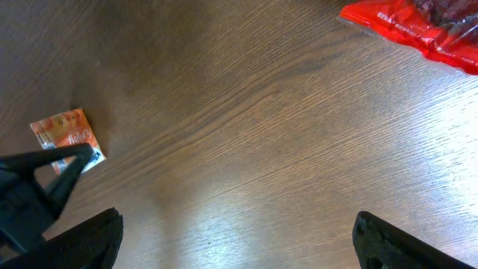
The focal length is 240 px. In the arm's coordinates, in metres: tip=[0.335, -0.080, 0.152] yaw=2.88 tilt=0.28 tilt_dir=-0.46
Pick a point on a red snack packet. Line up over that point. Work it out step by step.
Red snack packet: pixel (432, 25)
Going straight down, the gripper lands at: (282, 112)
Offset right in the image ~ 0.082 m
Offset up in the image ~ 0.075 m
Image right, in the arm's axes = (cos(yaw), sin(yaw)) = (cos(2.88), sin(2.88)) = (-0.966, 0.259)
Image up, in the arm's axes = (-sin(yaw), cos(yaw)) = (-0.259, -0.966)
Move = offset right * image right + offset up * image up = 0.082 * (-0.966, 0.259) + 0.075 * (-0.259, -0.966) = (-0.099, -0.051) m
Target = tip + move = (0.335, -0.080) + (-0.099, -0.051) = (0.236, -0.131) m
Length of the move = sqrt((-0.099)**2 + (-0.051)**2) = 0.111 m
Lined up before the move (within 0.02 m)? 0.111 >= 0.02, so no
